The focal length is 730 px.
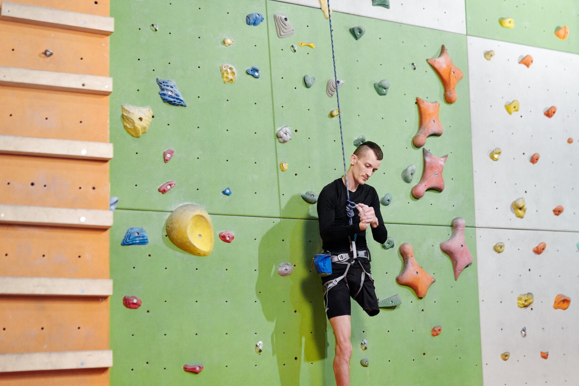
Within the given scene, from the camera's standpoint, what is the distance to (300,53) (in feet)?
13.7

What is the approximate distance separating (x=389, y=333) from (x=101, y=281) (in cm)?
210

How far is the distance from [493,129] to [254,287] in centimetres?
203

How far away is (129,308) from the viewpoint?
3525 millimetres

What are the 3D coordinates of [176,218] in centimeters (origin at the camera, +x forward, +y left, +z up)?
(366, 56, -12)

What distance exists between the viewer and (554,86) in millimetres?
5169

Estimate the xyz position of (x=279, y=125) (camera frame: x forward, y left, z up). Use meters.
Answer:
(4.05, 0.06, 0.37)

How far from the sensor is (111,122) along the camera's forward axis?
359cm

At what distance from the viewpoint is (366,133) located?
433 centimetres

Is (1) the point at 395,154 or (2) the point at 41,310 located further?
(1) the point at 395,154

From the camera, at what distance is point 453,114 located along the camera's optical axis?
184 inches

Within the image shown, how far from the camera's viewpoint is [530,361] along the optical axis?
4734 millimetres

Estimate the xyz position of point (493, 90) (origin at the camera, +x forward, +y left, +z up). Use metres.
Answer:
(4.88, -1.37, 0.69)

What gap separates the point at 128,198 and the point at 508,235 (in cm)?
253

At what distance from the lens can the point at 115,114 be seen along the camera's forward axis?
362 centimetres

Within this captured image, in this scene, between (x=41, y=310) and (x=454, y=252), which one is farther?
(x=454, y=252)

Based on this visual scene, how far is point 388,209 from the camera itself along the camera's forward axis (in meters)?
4.34

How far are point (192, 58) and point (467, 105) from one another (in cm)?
190

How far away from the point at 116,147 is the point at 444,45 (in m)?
2.28

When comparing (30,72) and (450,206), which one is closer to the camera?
(30,72)

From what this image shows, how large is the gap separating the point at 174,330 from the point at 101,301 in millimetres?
1058

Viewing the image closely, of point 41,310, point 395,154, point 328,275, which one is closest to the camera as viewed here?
point 41,310

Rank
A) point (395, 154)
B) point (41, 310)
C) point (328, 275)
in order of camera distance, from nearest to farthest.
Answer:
point (41, 310) → point (328, 275) → point (395, 154)
